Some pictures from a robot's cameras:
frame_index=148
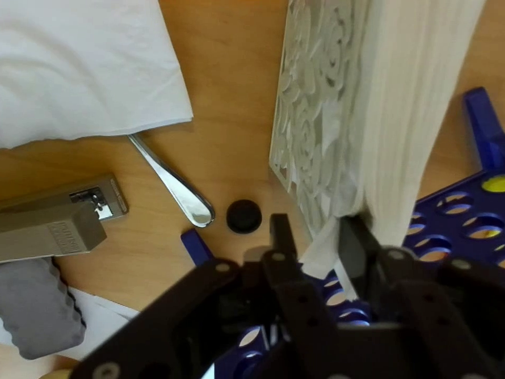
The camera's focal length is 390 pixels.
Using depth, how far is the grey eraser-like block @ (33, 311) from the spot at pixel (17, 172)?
12.4 centimeters

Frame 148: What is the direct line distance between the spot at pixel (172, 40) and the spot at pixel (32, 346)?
29.7 centimeters

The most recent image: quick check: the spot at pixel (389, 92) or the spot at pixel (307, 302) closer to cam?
the spot at pixel (307, 302)

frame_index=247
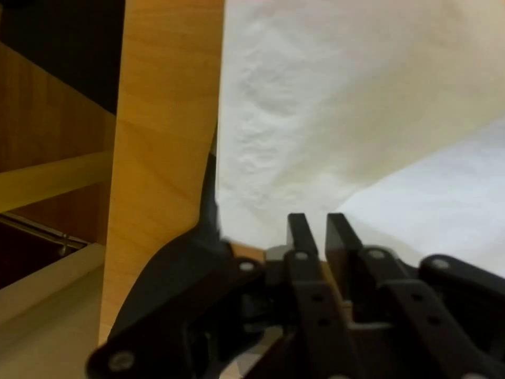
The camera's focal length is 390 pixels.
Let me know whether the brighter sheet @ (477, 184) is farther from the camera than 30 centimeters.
no

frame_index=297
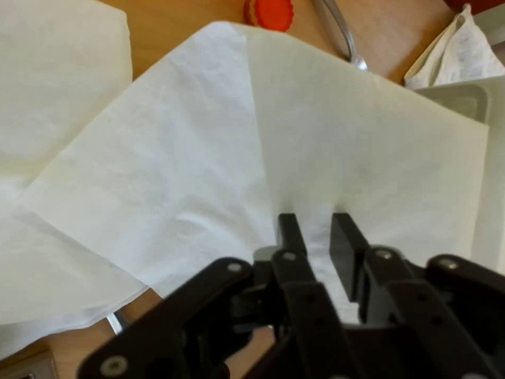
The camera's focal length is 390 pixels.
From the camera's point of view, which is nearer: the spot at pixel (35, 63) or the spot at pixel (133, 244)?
the spot at pixel (35, 63)

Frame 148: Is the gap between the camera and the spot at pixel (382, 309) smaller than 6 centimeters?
no

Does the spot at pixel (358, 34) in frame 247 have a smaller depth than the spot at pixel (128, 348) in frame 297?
no

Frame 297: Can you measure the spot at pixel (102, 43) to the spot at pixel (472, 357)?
19.4 centimeters

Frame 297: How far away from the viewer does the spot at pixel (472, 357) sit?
7.5 centimeters

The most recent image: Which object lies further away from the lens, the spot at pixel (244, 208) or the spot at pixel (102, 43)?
the spot at pixel (244, 208)

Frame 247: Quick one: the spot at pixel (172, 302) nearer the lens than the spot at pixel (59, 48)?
yes

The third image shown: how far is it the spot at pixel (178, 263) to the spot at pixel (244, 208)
5.5 centimeters

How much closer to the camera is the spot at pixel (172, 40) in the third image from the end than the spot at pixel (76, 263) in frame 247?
94.2 centimeters

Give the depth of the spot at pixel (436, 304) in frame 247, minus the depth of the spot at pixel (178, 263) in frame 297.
-13.9 centimeters

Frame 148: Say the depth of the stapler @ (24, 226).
26.9 centimeters

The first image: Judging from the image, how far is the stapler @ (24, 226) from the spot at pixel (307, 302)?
24.5 centimeters

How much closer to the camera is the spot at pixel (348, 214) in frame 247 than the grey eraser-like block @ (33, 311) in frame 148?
10.5 centimeters

